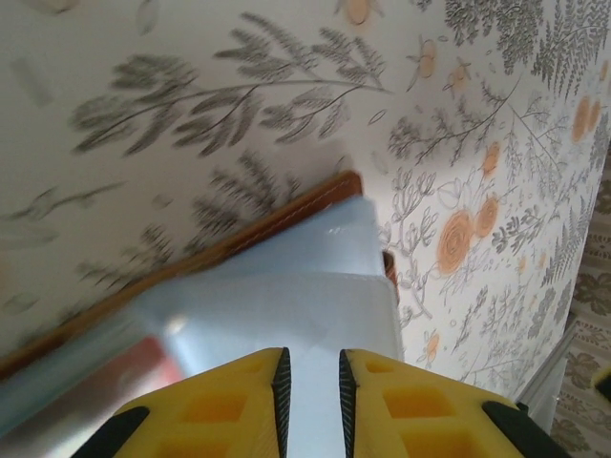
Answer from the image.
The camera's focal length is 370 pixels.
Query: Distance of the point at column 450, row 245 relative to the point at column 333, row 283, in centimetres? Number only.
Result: 11.7
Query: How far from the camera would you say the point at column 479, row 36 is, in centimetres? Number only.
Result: 18.1
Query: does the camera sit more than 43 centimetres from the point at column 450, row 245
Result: no
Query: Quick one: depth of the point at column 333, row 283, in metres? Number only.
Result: 0.123
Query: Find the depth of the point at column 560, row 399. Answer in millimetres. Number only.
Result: 615
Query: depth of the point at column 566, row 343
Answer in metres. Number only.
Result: 0.549
